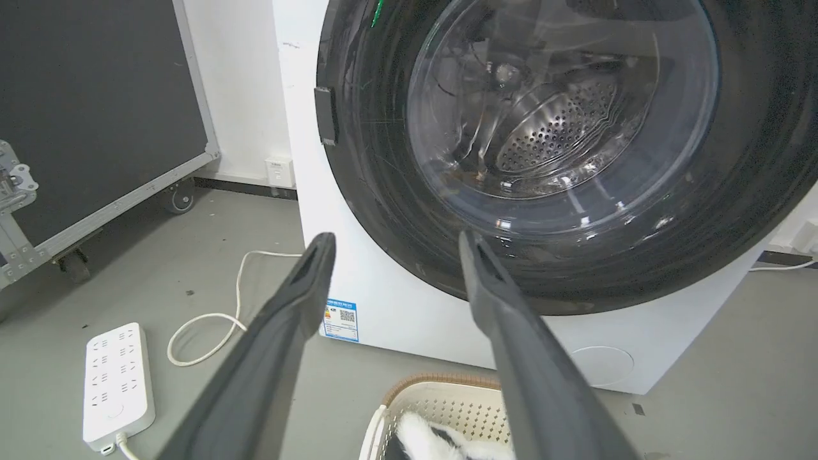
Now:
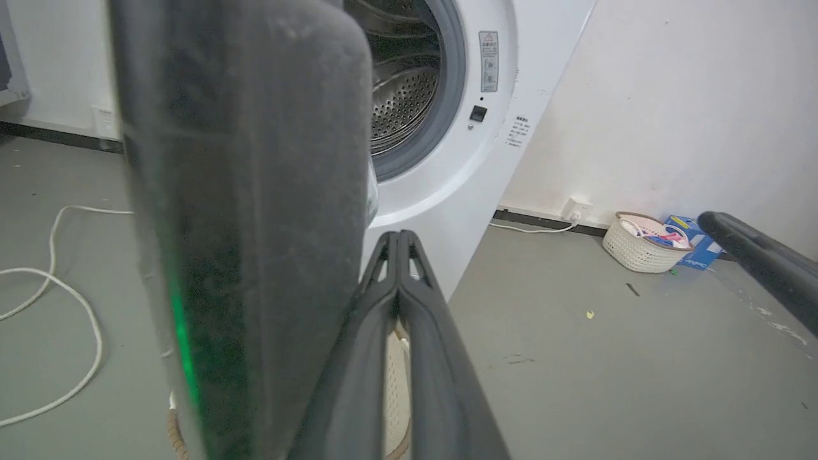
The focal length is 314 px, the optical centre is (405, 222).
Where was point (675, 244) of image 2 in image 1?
out of view
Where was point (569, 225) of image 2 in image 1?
[808, 259]
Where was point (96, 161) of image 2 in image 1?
[270, 207]
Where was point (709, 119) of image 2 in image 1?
out of view
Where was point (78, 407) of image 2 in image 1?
out of view
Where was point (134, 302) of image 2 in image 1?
[302, 352]
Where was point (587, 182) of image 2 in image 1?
out of view
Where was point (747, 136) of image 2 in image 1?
out of view
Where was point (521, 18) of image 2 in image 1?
out of view
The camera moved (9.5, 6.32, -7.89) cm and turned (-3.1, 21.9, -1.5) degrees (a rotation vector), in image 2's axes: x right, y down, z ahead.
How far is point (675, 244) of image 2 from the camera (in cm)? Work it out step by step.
Match in image 1: out of view, so can't triangulate
Depth by eye ≈ 116.9 cm
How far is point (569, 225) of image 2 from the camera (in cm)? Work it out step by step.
Match in image 1: (808, 259)
Lens distortion: too large to triangulate
Depth by eye ≈ 130.8 cm
